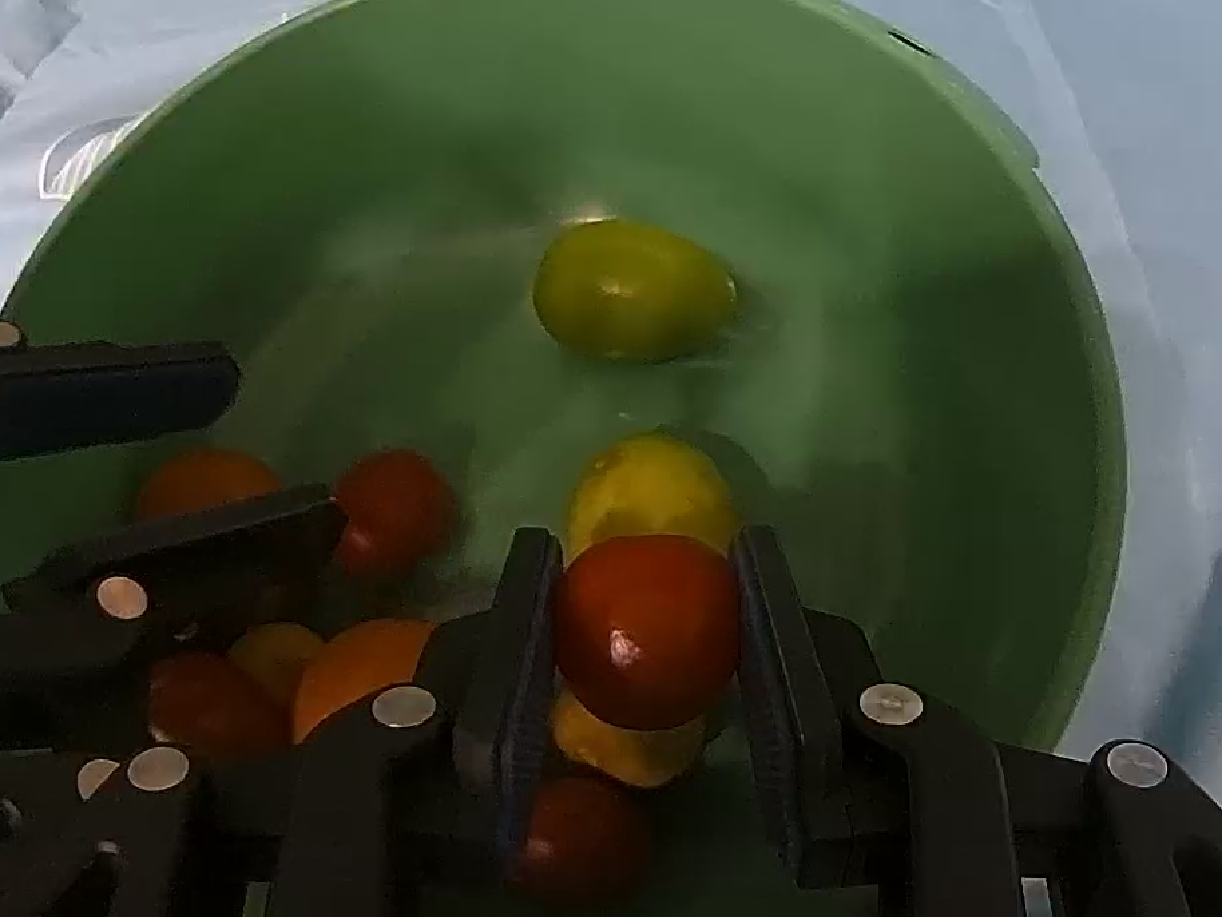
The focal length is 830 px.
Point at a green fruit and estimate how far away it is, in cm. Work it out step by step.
Position in the image: (618, 288)
Edge pixels: (538, 272), (732, 315)
Size in the image = √((732 - 538)² + (315 - 272)²) = 199 px
Real size ≈ 4.6 cm
Depth = focal length × real size / size in the image = 830 × 4.6 / 199 = 19.2 cm
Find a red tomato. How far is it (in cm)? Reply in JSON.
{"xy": [587, 844], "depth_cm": 12.4}
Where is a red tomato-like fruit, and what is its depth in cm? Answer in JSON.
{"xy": [647, 614], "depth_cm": 10.3}
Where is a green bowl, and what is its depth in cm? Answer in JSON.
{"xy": [350, 198], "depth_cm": 20.1}
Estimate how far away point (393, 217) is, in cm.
20.9
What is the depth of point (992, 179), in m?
0.133
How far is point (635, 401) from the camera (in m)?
0.195
